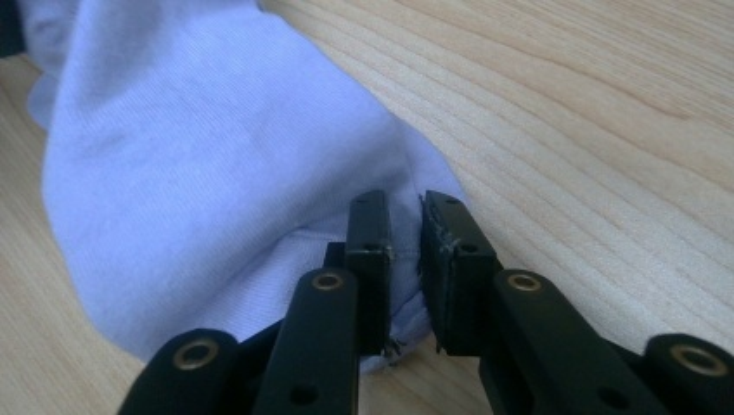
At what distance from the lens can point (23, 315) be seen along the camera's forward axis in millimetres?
125

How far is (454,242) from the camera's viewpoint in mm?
77

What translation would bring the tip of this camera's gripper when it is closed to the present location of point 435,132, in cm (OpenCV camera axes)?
(1.4, -3.2, 1.4)

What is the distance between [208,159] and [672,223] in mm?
131

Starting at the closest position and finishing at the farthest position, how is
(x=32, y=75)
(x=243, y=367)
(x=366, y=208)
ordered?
(x=243, y=367) < (x=366, y=208) < (x=32, y=75)

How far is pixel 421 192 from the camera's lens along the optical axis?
0.10 m

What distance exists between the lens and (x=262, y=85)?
0.11 m

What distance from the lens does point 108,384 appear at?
11.4cm

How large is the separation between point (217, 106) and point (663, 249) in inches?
5.26

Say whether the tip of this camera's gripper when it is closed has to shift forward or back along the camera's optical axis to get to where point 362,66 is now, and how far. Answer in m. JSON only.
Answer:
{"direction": "forward", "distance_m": 0.026}

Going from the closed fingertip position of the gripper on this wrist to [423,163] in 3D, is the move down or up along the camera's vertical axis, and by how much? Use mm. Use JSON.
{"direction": "up", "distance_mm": 18}

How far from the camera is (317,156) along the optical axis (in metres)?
0.10

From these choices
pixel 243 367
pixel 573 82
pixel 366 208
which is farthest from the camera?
pixel 573 82

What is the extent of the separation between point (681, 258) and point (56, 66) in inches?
8.09

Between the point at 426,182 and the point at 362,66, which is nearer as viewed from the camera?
the point at 426,182

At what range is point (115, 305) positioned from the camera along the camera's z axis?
0.09 meters

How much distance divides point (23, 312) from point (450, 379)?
0.462 feet

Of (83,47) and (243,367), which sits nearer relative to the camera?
(243,367)

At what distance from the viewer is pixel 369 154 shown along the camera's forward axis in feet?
0.33

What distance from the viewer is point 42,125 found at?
0.467 feet

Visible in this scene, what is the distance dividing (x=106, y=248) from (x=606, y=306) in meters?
0.13

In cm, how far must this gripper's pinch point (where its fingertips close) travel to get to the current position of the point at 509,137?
4.9

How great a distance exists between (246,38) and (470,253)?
99 mm

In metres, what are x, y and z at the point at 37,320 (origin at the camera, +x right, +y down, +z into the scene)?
(-0.109, 0.038, 0.124)

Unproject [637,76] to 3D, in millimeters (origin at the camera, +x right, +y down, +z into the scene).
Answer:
(90, -43, 123)

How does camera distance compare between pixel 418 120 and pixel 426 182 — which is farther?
pixel 418 120

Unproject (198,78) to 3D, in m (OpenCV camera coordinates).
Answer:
(-0.051, -0.039, 0.114)
